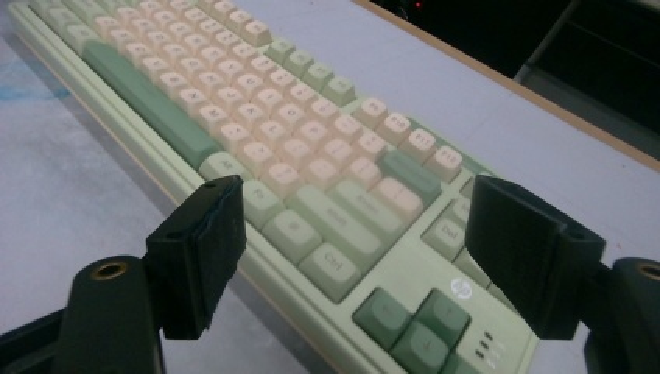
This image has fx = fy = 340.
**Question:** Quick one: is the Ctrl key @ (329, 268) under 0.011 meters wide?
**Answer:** No

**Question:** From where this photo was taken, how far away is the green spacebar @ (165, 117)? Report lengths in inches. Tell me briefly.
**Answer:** Relative to the camera, the green spacebar @ (165, 117) sits at a depth of 7.0 inches.

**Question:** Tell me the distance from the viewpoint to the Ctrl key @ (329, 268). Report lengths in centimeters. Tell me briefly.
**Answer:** From the lens, the Ctrl key @ (329, 268) is about 14.0 centimeters away.

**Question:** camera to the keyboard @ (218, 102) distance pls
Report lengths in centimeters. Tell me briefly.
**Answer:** The distance from the camera to the keyboard @ (218, 102) is 19.9 centimeters.

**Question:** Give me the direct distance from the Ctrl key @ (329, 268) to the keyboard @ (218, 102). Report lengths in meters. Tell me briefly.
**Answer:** The 3D distance between the Ctrl key @ (329, 268) and the keyboard @ (218, 102) comes to 0.122 meters.

